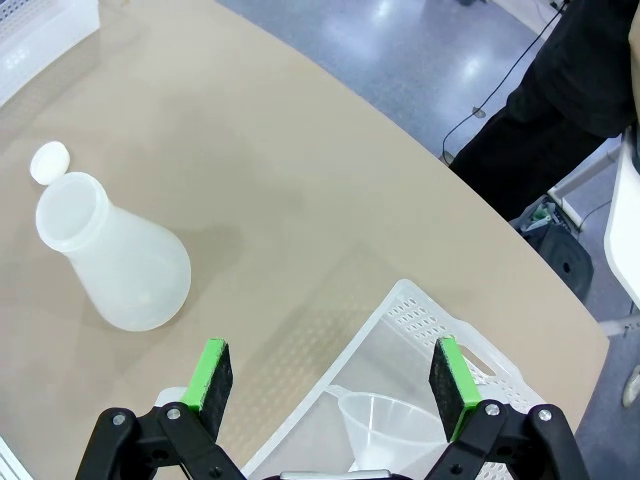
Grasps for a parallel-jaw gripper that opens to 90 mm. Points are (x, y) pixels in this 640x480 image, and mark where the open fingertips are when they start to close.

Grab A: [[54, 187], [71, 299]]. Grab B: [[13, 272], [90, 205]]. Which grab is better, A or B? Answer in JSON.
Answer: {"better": "A", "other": "finger_hits_object"}

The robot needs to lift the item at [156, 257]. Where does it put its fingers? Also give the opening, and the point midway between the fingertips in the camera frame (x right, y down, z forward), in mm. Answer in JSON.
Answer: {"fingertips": [[48, 265], [136, 201]], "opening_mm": 73, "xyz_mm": [-145, -9, 194]}

